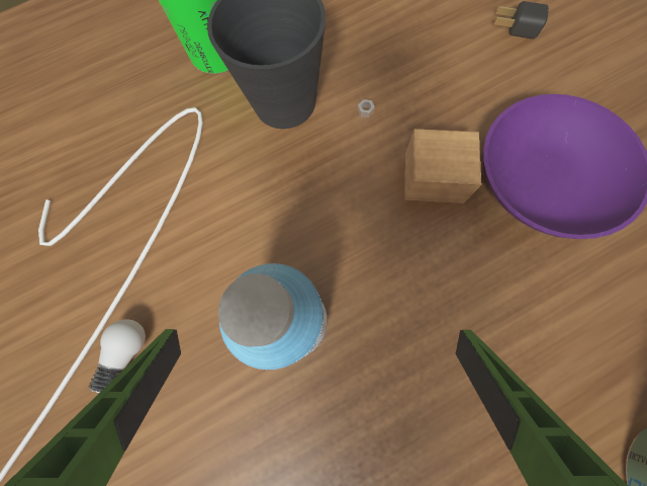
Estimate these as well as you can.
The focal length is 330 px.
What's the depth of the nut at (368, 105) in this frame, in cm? 29.0 cm
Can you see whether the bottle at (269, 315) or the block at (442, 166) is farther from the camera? the block
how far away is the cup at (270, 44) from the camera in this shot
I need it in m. 0.273 m
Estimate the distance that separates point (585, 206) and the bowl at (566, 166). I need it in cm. 3.6 cm
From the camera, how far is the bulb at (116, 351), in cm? 22.1 cm
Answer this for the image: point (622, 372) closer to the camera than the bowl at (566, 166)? yes
